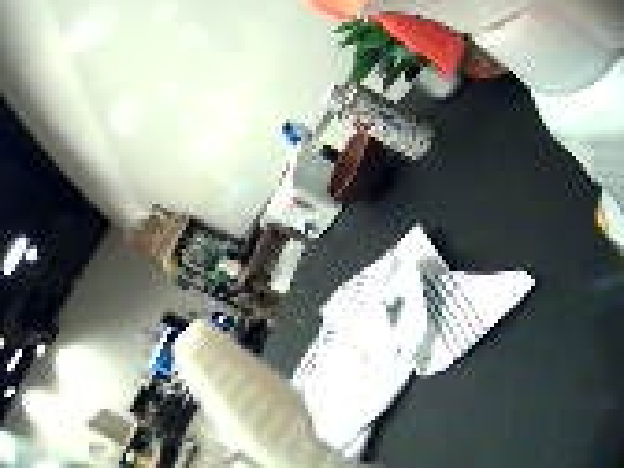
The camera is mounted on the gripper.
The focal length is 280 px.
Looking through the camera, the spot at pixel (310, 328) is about 67.6 cm away.
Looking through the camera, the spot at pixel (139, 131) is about 135.8 cm away.
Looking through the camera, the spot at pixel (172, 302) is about 563.9 cm away.
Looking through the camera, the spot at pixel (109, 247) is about 553.0 cm away.
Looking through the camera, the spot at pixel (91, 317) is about 495.6 cm away.
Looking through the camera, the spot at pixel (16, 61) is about 126.2 cm away.
